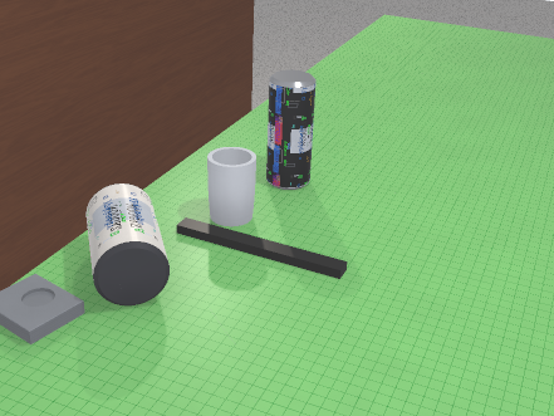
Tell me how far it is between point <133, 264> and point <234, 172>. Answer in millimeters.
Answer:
about 168 millimeters
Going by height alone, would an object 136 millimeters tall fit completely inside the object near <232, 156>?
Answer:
nope
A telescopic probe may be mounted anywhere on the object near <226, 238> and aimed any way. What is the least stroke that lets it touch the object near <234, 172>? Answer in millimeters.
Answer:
about 18 millimeters
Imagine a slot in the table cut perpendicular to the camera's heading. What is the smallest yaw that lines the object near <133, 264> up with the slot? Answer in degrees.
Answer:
about 74 deg
